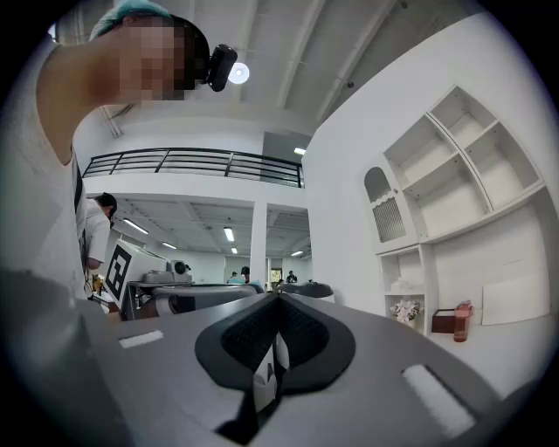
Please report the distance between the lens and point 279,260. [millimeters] 6590
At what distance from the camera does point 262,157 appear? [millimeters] 2839
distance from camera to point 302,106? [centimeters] 333.7
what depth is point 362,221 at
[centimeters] 119.7
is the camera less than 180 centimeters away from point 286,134 No
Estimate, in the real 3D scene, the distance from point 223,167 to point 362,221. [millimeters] 2686
